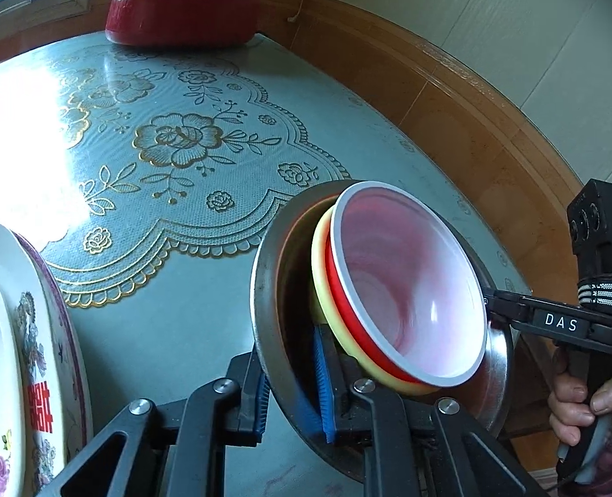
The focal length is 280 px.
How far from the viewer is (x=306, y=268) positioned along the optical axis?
0.413 feet

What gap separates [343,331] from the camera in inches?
3.89

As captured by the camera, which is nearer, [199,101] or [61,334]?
[61,334]

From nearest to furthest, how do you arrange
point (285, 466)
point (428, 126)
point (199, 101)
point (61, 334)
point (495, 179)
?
point (61, 334), point (285, 466), point (199, 101), point (495, 179), point (428, 126)

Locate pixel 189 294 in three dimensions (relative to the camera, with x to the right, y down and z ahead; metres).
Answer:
(-0.068, 0.027, 0.149)

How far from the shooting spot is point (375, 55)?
99.6 cm

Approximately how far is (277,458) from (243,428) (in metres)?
0.078

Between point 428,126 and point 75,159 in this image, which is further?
point 428,126

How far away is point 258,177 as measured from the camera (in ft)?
0.741

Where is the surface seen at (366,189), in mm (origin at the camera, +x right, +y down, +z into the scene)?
(32, -31, 140)

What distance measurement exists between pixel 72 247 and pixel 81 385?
10.3 centimetres

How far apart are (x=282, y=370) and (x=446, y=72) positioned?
1.168 meters

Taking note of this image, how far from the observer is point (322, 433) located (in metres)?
0.078

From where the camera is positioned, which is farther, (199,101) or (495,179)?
(495,179)

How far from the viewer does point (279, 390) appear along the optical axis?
8.3 cm

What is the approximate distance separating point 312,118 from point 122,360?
1.078ft

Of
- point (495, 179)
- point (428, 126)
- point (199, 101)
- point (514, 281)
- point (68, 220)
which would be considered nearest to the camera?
point (68, 220)

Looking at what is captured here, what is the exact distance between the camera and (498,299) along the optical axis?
0.141 meters

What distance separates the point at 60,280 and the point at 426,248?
23.6 centimetres

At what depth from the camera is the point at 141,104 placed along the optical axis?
0.237 m

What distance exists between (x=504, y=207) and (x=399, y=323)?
973 mm

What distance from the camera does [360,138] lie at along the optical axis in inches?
13.42

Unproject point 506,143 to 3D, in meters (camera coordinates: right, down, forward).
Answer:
(0.720, -0.380, 0.741)
